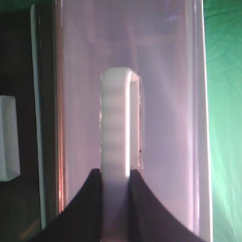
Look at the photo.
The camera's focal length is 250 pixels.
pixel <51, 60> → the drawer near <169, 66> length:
0.144 metres
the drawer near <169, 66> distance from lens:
0.279 metres
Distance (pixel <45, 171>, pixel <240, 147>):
0.347 metres
